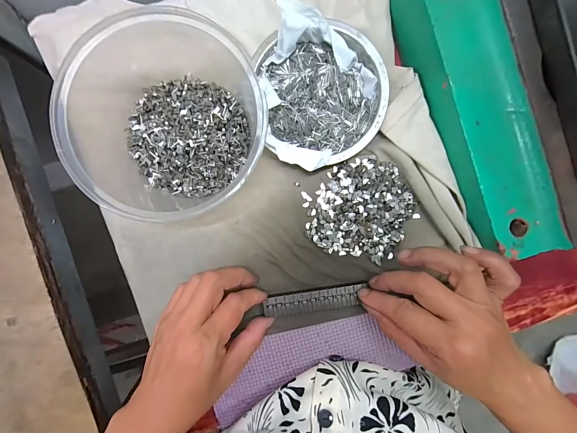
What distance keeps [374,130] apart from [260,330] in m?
0.199

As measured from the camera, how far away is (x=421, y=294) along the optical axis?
19.5 centimetres

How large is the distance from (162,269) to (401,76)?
280 millimetres

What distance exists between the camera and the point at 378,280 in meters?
0.226

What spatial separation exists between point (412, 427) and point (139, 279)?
0.880 feet

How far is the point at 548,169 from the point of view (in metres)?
0.203

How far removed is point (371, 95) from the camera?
0.245m

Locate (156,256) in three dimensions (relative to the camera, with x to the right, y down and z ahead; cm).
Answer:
(-12.3, 3.7, 25.3)

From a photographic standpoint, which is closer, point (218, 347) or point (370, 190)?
point (218, 347)

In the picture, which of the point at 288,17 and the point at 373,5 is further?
the point at 373,5

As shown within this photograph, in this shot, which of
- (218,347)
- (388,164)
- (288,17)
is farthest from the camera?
(388,164)

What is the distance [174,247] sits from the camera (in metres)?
0.251

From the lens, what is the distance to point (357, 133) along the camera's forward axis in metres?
0.251

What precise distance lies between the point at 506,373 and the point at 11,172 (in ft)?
1.352

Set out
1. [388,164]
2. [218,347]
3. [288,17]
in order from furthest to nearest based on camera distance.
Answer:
[388,164], [288,17], [218,347]

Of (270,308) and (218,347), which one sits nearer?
(218,347)

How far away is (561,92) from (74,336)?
42.8 centimetres

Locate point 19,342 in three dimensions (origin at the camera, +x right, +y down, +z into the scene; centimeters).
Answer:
(-22.1, 10.3, 22.2)

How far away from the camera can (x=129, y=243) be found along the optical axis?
25.4 centimetres

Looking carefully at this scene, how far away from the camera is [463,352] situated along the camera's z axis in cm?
17.5

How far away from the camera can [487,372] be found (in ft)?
0.589

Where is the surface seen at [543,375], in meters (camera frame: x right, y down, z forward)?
(0.191, 0.119, 0.202)

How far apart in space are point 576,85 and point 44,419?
0.470m
